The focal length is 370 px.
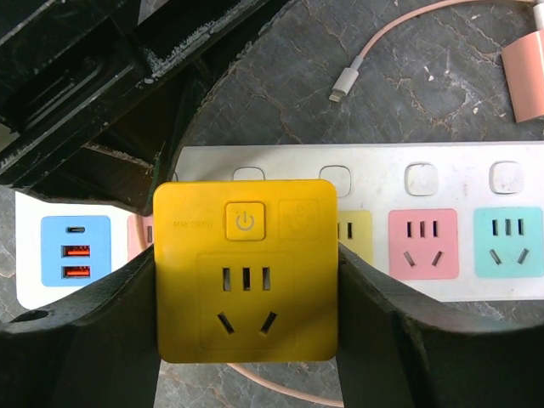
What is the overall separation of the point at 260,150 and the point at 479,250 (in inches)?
4.59

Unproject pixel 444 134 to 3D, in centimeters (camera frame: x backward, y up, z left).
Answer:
(-21.3, 3.9, -9.7)

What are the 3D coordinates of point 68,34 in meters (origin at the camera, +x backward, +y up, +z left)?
(-0.081, 0.039, 0.047)

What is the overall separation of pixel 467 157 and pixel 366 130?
0.175ft

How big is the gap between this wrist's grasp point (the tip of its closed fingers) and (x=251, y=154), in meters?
0.054

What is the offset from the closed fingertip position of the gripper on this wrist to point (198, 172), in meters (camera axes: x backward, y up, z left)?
(-0.038, 0.033, 0.028)

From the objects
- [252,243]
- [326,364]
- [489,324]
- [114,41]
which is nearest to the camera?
[489,324]

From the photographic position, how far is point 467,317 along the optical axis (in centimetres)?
7.6

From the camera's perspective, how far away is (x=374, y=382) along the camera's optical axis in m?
0.090

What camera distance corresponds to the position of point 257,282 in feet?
0.378

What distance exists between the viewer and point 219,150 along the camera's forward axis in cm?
18.5

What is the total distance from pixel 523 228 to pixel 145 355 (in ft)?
0.588

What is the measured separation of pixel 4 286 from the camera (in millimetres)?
197

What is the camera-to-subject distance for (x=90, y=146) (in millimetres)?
118

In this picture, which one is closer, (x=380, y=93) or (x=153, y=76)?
(x=153, y=76)

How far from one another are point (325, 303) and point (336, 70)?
0.472 ft

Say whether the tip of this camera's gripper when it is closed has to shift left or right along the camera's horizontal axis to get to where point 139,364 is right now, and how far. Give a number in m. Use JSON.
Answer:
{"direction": "left", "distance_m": 0.028}

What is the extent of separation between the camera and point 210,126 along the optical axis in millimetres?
205

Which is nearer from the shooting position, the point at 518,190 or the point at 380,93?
the point at 518,190

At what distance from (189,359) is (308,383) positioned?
11.5 cm

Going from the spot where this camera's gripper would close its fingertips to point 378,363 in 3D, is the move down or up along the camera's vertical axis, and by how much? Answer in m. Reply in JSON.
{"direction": "down", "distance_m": 0.020}

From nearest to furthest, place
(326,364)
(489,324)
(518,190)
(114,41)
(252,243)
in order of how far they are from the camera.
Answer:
(489,324)
(114,41)
(252,243)
(518,190)
(326,364)

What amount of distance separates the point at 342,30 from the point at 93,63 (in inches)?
6.26

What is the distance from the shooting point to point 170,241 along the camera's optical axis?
0.379 feet

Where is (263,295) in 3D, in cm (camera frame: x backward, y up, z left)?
(-11.6, -2.9, 0.3)

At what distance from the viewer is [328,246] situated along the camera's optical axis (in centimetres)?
11.7

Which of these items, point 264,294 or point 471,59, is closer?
point 264,294
